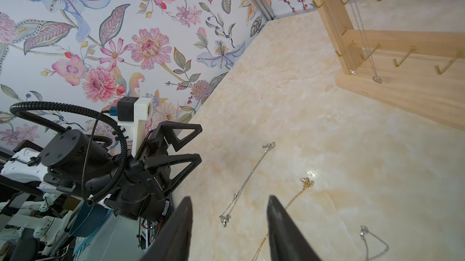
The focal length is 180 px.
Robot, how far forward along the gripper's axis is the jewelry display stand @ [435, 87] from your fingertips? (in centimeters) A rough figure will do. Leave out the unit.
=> 17
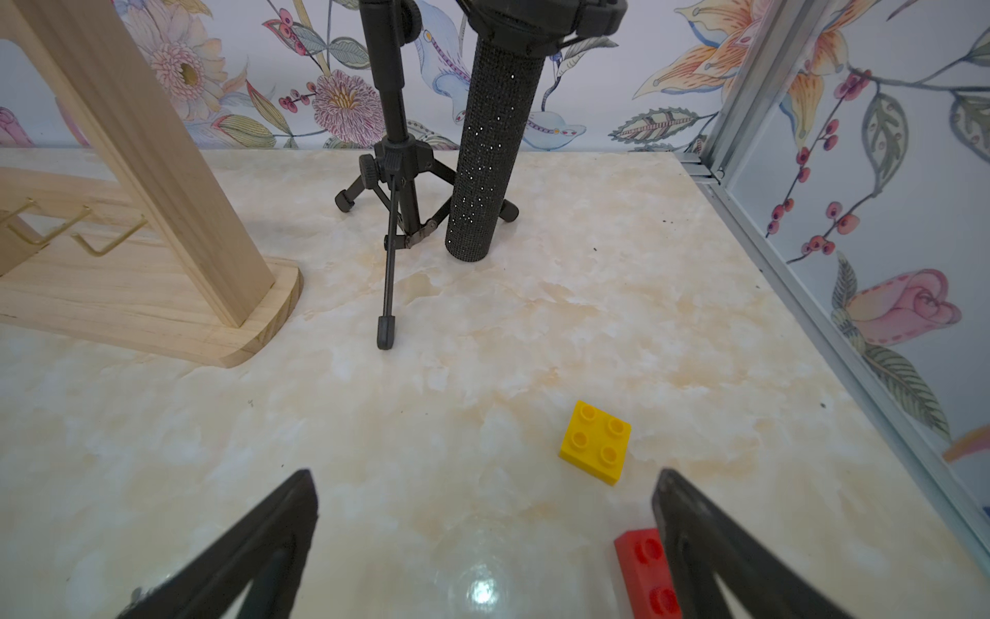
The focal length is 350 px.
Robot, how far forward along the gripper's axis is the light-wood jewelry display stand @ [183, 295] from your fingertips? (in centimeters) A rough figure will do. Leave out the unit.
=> 16
